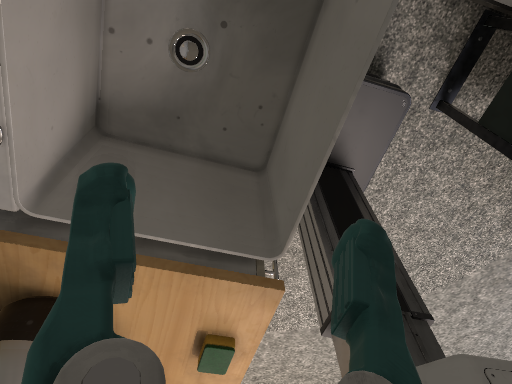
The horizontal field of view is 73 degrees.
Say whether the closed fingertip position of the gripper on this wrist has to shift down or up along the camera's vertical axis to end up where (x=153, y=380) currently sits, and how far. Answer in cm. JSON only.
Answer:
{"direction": "down", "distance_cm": 2.4}

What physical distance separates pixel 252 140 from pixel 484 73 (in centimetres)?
108.1

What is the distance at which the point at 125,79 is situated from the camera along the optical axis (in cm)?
78.2

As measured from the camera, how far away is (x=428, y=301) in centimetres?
208.5

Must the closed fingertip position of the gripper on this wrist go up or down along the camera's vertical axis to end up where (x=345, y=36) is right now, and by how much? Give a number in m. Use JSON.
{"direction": "up", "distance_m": 0.266}

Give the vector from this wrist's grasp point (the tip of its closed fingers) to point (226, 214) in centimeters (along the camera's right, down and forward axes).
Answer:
(-5.9, 4.0, 62.4)

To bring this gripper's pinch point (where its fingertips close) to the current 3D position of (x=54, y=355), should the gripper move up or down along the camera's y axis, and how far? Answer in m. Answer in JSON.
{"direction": "down", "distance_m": 0.020}

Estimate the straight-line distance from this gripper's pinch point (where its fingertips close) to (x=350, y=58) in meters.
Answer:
0.49

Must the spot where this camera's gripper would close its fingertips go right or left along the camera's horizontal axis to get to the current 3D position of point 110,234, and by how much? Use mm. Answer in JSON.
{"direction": "left", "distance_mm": 32}

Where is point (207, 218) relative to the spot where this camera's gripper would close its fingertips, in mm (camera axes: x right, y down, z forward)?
(-97, 47, 596)

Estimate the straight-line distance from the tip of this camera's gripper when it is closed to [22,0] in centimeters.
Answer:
53.5

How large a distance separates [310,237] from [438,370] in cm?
61.5

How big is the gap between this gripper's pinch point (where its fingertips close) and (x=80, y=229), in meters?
0.05

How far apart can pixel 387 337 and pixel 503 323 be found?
9.139ft

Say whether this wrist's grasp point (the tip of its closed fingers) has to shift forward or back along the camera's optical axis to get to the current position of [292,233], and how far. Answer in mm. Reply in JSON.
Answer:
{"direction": "forward", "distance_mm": 521}

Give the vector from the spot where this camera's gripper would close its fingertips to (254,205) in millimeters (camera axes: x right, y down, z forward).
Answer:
(2, 23, 679)

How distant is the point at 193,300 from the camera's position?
2.214 ft

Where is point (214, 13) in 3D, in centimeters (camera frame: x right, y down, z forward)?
(-8.7, -37.3, 71.7)

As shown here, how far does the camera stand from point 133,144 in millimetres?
859

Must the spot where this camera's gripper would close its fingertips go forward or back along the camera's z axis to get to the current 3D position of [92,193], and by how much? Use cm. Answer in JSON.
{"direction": "back", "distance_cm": 2.7}
